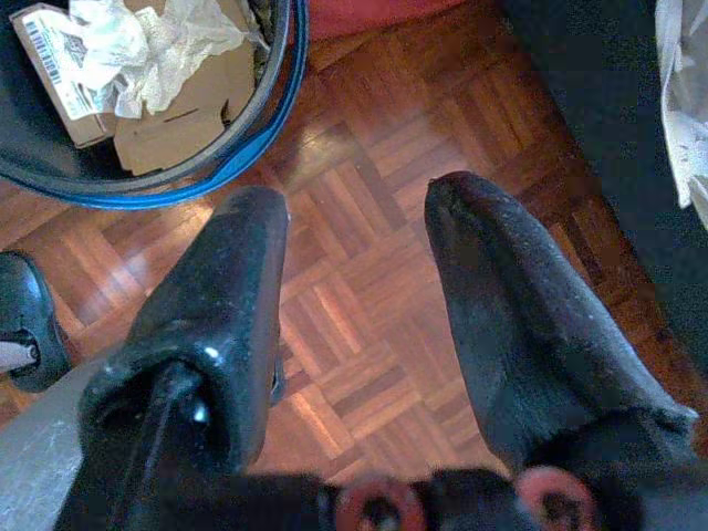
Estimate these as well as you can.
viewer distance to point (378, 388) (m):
0.674
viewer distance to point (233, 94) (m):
0.433
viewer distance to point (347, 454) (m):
0.679
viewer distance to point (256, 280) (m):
0.064
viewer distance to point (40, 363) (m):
0.603
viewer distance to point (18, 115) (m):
0.413
